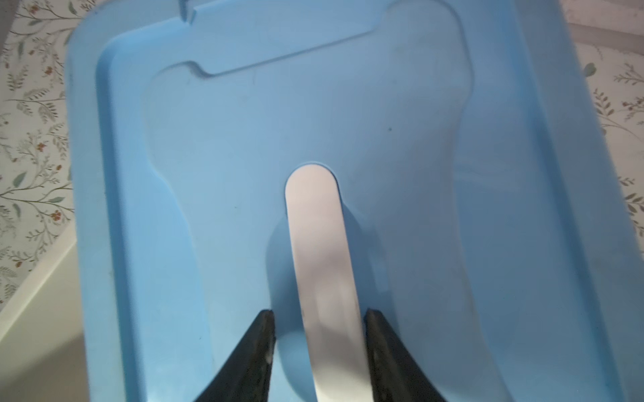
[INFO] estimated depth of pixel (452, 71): 9.9 cm
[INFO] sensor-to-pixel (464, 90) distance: 9.8 cm
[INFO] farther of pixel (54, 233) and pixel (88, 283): Pixel (54, 233)
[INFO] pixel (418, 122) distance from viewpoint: 9.9 cm
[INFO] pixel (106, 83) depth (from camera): 11.5 cm
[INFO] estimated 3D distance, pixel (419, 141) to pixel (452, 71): 3.3 cm
